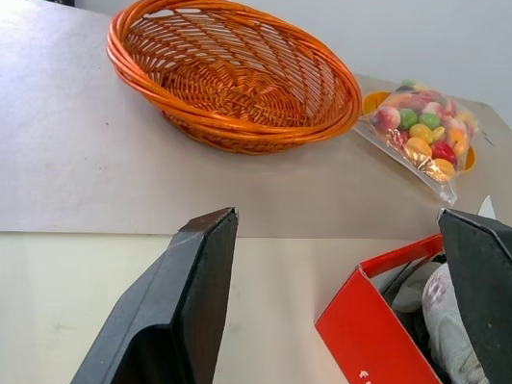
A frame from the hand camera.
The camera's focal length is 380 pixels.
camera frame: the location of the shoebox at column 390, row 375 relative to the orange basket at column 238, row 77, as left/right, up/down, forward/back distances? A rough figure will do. right by 12 centimetres; down by 24 centimetres; back by 21 centimetres
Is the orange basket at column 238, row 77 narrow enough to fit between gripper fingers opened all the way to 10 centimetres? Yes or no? no
